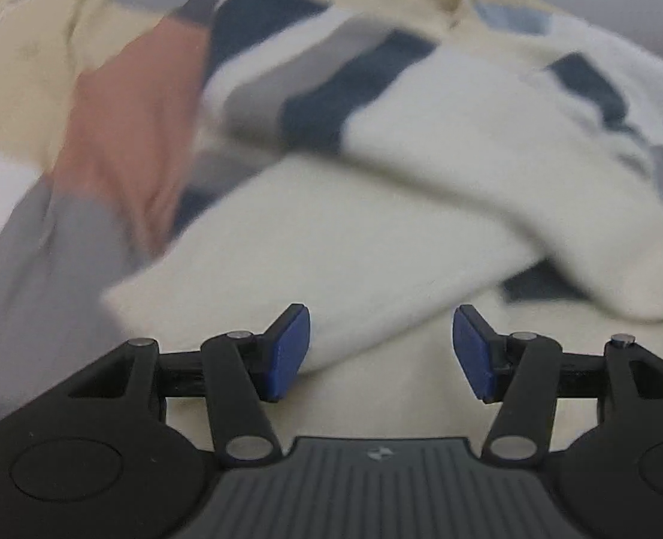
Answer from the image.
[request] need distance the surface at (x=354, y=330) to the surface at (x=300, y=418)
(A) 0.04 meters
(B) 0.03 meters
[reply] (A) 0.04 meters
[request] need distance the surface at (x=191, y=27) to the cream panel at pixel (x=323, y=253)
(A) 0.28 meters
(B) 0.15 meters
[reply] (A) 0.28 meters
[request] need distance the cream knitted sweater at pixel (x=443, y=169) to the surface at (x=391, y=2)
(A) 0.49 meters
(B) 0.23 meters
(C) 1.05 meters
(D) 2.25 meters
[reply] (B) 0.23 meters
[request] need distance the surface at (x=352, y=204) to the surface at (x=597, y=90)
(A) 0.65 meters
(B) 0.32 meters
[reply] (B) 0.32 meters
[request] Estimate depth: the cream knitted sweater at pixel (x=443, y=169).
(A) 0.85 meters
(B) 0.11 meters
(C) 0.43 meters
(D) 0.22 meters
[reply] (D) 0.22 meters
